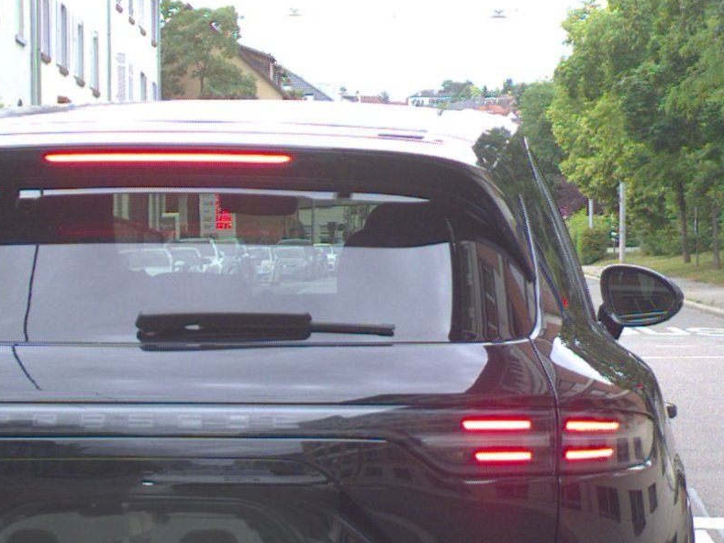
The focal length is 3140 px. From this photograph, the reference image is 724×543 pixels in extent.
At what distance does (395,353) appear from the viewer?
17.7 feet

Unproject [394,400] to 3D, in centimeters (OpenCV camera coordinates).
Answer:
(6, 22, 541)

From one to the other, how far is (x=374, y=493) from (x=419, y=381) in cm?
33

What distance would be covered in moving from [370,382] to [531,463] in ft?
1.02

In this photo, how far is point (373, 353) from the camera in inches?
213

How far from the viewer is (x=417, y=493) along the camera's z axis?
5402mm

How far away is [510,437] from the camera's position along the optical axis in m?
5.43

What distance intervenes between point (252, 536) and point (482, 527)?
0.39m

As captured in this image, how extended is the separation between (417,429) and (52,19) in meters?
71.7

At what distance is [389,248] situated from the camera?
560 centimetres

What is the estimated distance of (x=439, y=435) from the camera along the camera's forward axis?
542 centimetres

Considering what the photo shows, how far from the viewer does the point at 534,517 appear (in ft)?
18.1

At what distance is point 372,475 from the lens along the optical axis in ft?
17.6

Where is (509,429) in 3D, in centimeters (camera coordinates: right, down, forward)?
(25, 27, 538)

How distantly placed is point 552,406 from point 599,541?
0.86ft

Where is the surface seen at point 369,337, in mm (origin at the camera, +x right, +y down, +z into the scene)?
(13, 114, 5462)

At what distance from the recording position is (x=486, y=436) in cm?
541
